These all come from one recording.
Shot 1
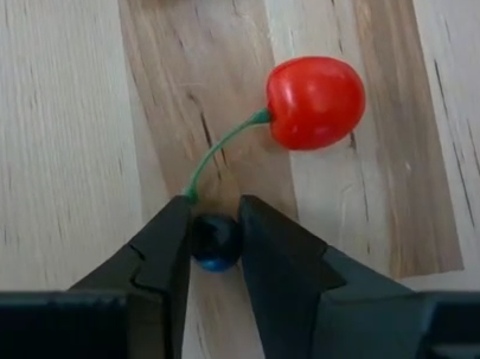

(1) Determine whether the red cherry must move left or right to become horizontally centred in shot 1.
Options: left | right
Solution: left
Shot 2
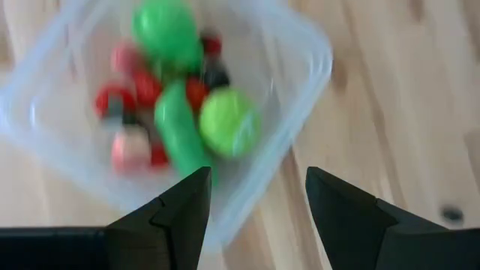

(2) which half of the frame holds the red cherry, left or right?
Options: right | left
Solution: left
